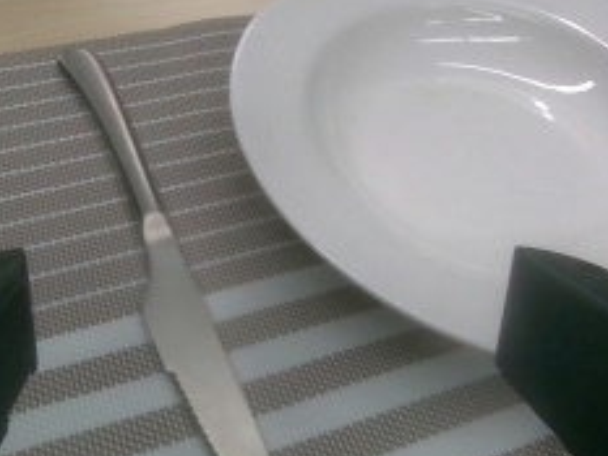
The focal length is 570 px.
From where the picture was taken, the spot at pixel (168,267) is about 7.6 inches away.
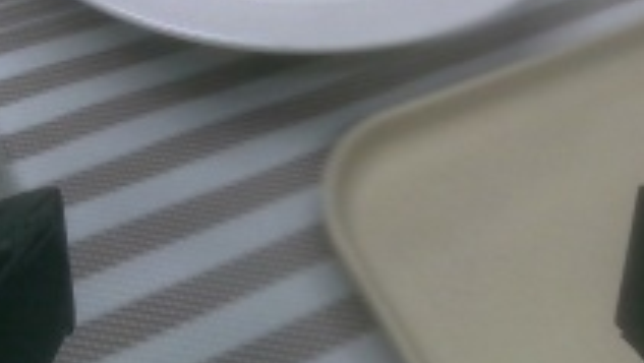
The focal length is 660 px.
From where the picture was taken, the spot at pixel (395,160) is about 7.8 inches away.
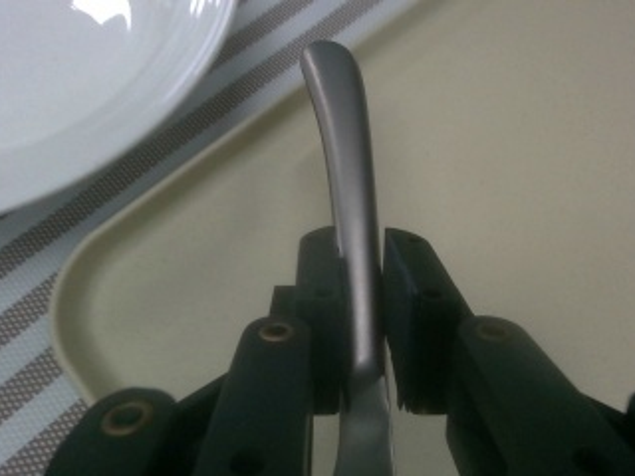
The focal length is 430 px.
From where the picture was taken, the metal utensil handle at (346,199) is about 3.8 inches away.
